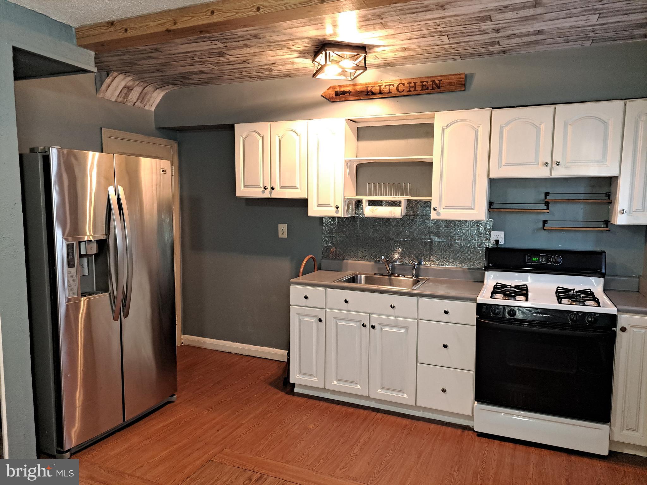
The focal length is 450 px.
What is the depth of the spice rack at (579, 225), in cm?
314.4
